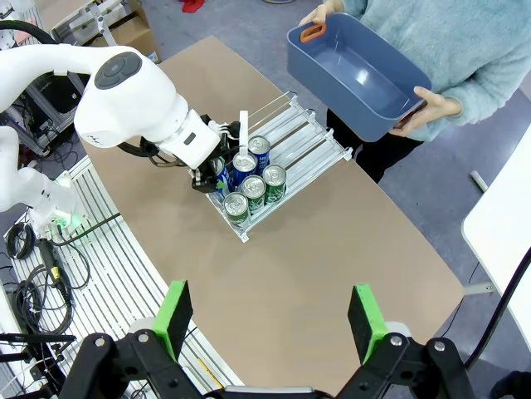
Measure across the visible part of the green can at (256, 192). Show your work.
Physical span ≈ 4.4 cm
Endpoints: (246, 197), (265, 188)
Span in pixels = √((265 − 246)² + (197 − 188)²) = 21 px
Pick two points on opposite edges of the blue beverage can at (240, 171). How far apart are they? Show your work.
Physical span ≈ 4.6 cm
Endpoints: (233, 171), (254, 171)
Span in pixels = 254 − 233 = 21 px
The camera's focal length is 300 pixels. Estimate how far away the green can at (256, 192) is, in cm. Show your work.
Distance = focal length × physical span / span in pixels = 300 × 4.4 / 21 = 62.9 cm
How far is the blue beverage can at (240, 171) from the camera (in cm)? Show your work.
Distance = focal length × physical span / span in pixels = 300 × 4.6 / 21 = 65.7 cm
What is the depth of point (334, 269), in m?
0.71
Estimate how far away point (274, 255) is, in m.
0.72
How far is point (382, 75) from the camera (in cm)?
61.4
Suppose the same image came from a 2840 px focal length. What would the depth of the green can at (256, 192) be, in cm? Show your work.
Distance = focal length × physical span / span in pixels = 2840 × 4.4 / 21 = 595.0 cm
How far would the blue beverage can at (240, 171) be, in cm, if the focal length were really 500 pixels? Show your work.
Distance = focal length × physical span / span in pixels = 500 × 4.6 / 21 = 109.5 cm
